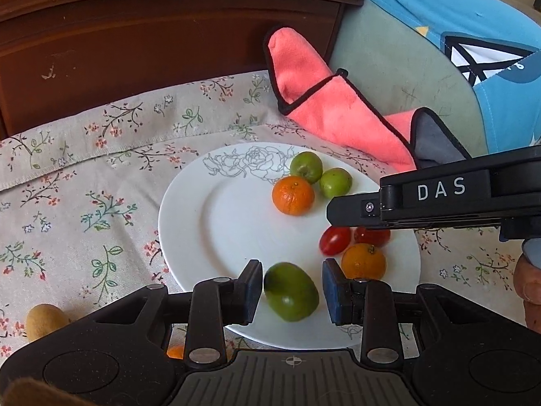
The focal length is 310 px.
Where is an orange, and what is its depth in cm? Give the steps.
Position in the image: (293, 196)
Edges: (272, 195), (314, 195)
Apparent size = 314 - 272 = 42 px
True size ≈ 3.4 cm
Distance = focal length × true size / apparent size = 310 × 3.4 / 42 = 25.1 cm
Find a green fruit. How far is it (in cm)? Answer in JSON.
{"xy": [290, 291], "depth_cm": 13.6}
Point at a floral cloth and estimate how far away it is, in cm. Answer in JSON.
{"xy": [64, 199], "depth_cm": 20.3}
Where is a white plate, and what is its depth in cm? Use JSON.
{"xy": [218, 216], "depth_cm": 22.6}
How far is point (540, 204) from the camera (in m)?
0.076
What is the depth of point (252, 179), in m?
0.268
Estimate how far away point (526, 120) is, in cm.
25.8
